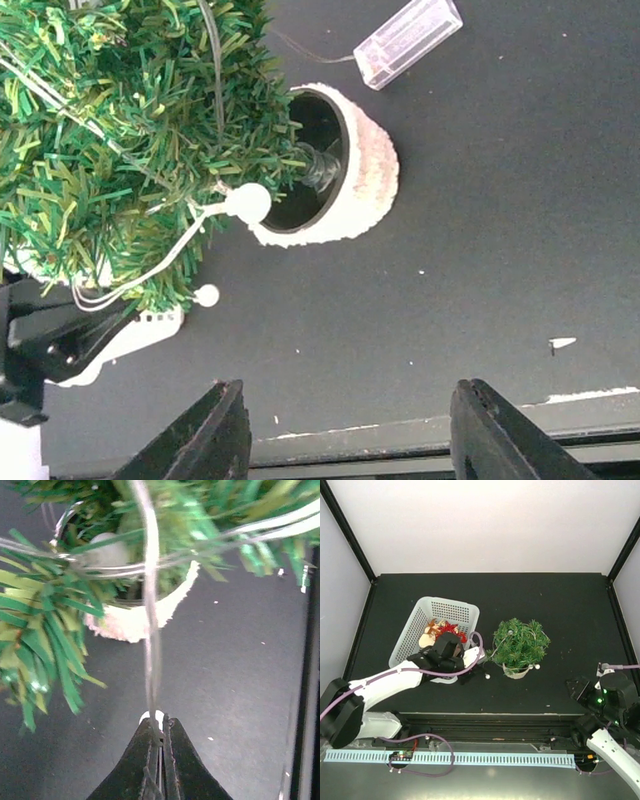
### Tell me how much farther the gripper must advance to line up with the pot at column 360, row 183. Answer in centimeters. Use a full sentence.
Moving straight along its axis, the tool tip reaches the level of the pot at column 360, row 183 after 21.3cm.

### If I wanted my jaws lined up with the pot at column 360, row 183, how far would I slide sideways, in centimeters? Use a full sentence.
The left/right gap between the gripper fingers and the pot at column 360, row 183 measures 0.8cm to the right.

